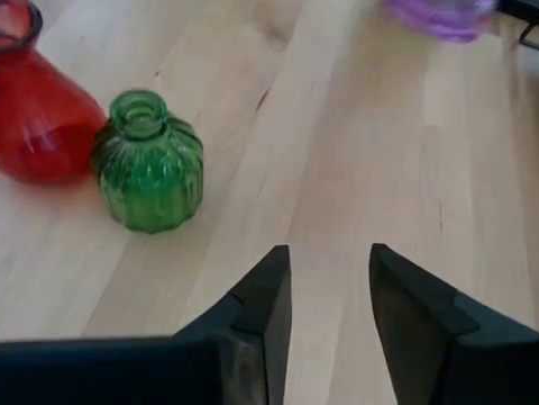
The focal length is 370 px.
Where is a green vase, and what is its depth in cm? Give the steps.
Location: (147, 156)
Opposite edges: (91, 161), (202, 161)
Size in the image = 202 - 91 = 111 px
Real size ≈ 5.9 cm
Depth = focal length × real size / size in the image = 370 × 5.9 / 111 = 19.7 cm
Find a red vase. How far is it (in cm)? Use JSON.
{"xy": [39, 117], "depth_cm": 20.1}
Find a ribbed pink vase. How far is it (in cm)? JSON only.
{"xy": [448, 18], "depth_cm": 20.6}
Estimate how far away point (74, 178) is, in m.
0.24
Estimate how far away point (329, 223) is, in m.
0.26
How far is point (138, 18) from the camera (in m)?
0.33
